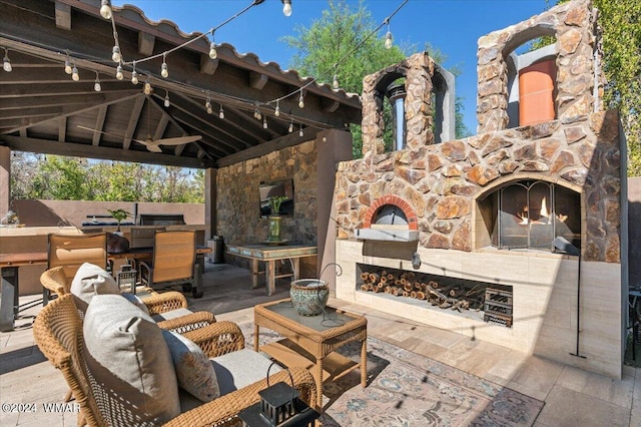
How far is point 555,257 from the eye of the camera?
115 inches

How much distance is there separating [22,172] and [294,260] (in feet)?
43.3

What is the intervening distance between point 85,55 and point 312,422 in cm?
366

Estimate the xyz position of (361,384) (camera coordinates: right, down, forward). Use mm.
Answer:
(328, 1382, 2465)

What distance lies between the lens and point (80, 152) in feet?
22.7

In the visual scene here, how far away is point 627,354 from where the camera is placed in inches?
122

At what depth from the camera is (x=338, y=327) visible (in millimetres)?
2291

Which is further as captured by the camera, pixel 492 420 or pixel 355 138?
pixel 355 138

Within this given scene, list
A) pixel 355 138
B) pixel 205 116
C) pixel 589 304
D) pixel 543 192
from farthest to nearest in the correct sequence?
pixel 355 138 > pixel 205 116 > pixel 543 192 > pixel 589 304

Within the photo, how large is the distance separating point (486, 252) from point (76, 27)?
474 cm

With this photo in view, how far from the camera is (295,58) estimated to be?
12.0 meters

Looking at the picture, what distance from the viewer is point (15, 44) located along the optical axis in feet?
8.71

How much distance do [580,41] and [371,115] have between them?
2563mm

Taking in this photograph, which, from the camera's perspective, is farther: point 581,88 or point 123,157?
point 123,157

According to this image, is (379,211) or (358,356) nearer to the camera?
(358,356)

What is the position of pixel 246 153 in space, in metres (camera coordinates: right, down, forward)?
(-1.81, -1.46, 7.48)

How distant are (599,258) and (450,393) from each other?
5.93ft

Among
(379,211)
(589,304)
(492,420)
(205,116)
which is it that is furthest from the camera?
(205,116)

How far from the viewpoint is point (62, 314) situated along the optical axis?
1337 mm

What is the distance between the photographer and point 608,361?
8.63 feet

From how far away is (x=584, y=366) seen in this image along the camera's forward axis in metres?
2.74

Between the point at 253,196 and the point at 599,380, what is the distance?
654 cm

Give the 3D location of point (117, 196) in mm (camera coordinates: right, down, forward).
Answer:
(-8654, -705, 13000)
